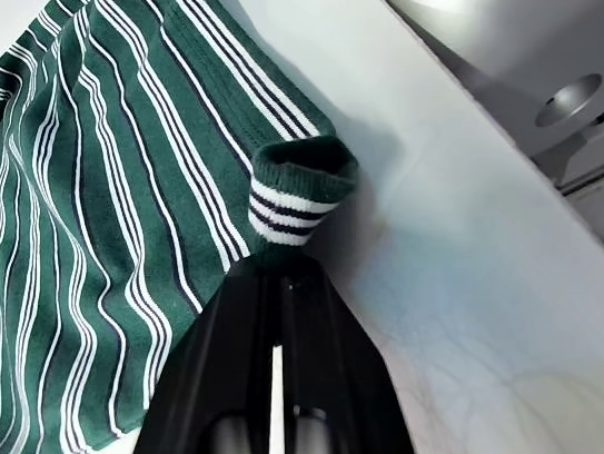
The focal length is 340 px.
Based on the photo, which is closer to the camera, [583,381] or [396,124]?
[583,381]

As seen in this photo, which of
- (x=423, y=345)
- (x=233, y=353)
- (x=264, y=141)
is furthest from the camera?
(x=264, y=141)

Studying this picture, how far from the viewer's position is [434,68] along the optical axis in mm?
100

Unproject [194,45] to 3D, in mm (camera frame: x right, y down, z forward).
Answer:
(-44, -73, 137)

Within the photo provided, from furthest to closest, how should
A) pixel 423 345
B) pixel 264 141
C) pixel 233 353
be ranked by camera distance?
pixel 264 141 > pixel 423 345 > pixel 233 353

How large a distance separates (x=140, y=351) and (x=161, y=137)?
0.082 metres

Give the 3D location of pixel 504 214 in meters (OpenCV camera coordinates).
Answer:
(0.049, -0.003, 0.085)

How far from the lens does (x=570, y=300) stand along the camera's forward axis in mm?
75

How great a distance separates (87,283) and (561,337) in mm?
159

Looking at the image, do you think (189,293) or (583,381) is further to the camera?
(189,293)

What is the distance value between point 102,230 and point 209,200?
6.0 cm

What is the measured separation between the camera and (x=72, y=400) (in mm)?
122

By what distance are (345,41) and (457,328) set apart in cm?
9.3

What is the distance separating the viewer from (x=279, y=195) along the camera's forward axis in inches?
2.84

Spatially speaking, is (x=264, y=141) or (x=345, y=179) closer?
(x=345, y=179)

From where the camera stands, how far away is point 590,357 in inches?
2.79

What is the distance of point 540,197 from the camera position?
83mm

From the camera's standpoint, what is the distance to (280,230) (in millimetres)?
79

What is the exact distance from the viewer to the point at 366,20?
0.112 metres

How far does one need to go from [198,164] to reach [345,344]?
87 mm

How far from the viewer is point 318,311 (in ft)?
0.223

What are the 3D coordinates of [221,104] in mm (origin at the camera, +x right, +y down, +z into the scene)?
(-29, -44, 122)

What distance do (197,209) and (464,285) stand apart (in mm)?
85
